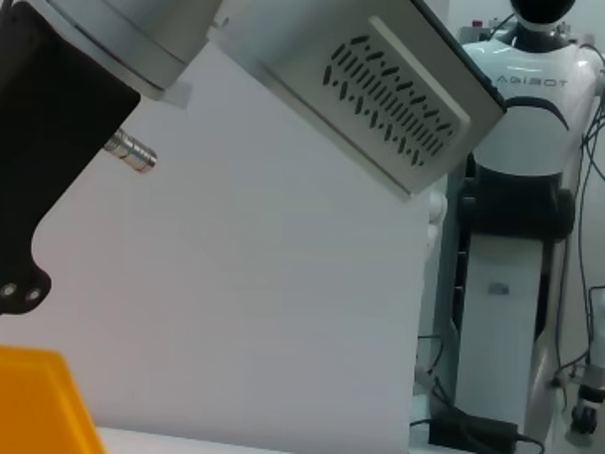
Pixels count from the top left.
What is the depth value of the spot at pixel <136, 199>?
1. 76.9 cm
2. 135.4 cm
1. 76.9 cm
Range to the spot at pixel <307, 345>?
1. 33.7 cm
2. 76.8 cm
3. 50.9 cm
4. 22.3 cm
2. 76.8 cm
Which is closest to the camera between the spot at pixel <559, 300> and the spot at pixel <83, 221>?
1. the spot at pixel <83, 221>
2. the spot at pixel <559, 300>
1. the spot at pixel <83, 221>
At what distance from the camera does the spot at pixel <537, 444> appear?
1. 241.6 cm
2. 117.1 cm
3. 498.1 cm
1. 241.6 cm
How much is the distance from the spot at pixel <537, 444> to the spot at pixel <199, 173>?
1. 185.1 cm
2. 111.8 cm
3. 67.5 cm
1. 185.1 cm
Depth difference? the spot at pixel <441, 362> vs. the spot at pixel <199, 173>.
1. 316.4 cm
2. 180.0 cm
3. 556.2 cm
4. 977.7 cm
2. 180.0 cm
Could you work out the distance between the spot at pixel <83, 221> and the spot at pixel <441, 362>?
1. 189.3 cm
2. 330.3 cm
1. 189.3 cm
